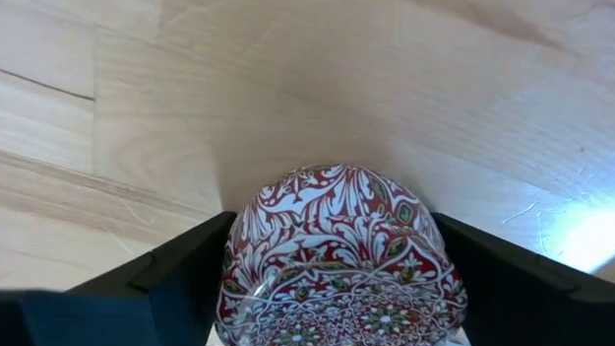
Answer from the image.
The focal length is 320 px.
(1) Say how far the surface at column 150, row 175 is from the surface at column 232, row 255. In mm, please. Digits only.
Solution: 36
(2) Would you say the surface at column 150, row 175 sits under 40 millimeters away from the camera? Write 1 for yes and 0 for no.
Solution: 0
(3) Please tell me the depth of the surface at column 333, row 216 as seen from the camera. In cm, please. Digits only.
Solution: 7.4
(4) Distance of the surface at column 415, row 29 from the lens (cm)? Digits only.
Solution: 7.1
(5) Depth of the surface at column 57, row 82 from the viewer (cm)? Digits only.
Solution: 7.6
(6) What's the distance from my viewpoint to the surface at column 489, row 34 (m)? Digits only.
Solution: 0.072
